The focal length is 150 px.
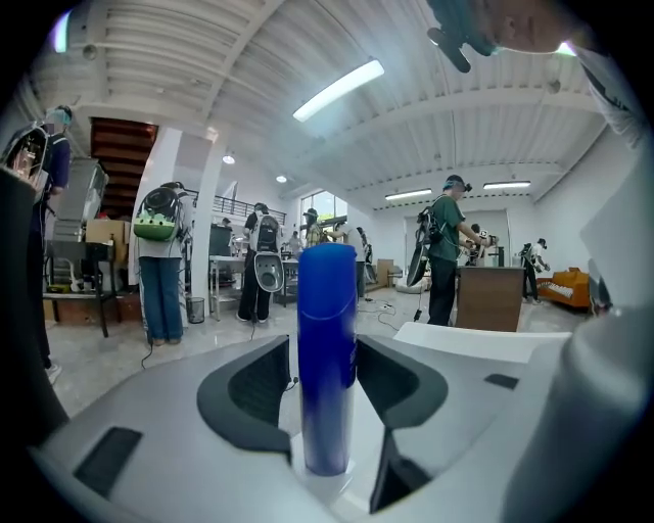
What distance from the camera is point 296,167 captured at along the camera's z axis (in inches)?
116.99

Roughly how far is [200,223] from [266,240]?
95.0 cm

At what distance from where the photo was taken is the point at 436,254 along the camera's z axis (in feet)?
4.061

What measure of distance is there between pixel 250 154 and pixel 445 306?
140.25 inches

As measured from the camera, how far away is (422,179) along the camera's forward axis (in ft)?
10.126

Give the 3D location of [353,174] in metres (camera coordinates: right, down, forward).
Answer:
(0.657, -2.105, 3.397)

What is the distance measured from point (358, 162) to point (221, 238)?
3.034 metres

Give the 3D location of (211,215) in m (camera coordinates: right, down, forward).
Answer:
(-1.546, -0.629, 1.761)

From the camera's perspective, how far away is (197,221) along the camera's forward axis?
5.336 feet

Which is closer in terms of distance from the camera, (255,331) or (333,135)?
(255,331)

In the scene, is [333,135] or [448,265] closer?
[448,265]

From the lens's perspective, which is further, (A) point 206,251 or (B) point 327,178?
(B) point 327,178

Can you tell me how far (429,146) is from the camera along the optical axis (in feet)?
6.928

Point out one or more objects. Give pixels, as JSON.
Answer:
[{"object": "bottle", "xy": [327, 348]}]

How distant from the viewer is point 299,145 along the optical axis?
97.08 inches

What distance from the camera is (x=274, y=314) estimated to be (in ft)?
7.121

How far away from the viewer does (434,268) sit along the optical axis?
1263mm

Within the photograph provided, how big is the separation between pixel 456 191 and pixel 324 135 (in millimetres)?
2218
